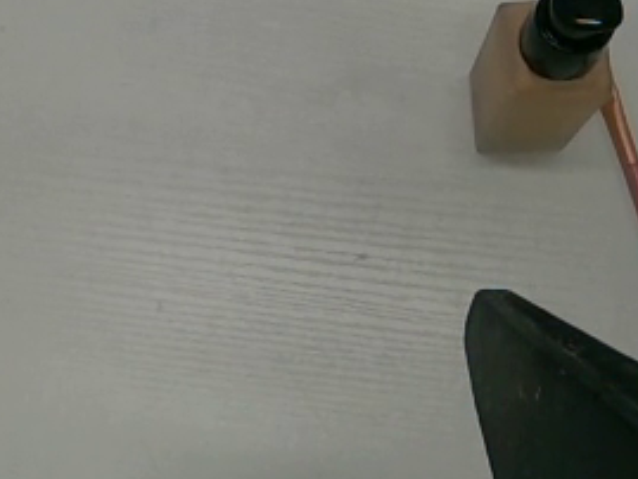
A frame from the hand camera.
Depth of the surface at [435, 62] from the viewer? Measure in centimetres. around 34.7 centimetres
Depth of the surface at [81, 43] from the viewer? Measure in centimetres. around 35.1 centimetres
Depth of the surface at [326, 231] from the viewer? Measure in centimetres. around 33.7 centimetres
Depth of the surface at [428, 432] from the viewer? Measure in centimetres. around 32.4 centimetres
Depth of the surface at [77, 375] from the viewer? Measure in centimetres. around 32.8 centimetres
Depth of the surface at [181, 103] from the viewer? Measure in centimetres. around 34.6 centimetres
